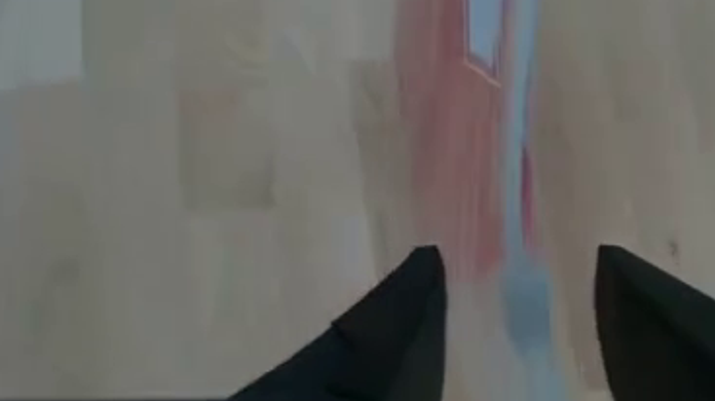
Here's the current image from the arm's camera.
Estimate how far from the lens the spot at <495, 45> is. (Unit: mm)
Approximately 319 millimetres
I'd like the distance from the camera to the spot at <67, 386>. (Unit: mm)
Approximately 305 millimetres
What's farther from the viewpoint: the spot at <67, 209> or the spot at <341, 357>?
The spot at <67, 209>
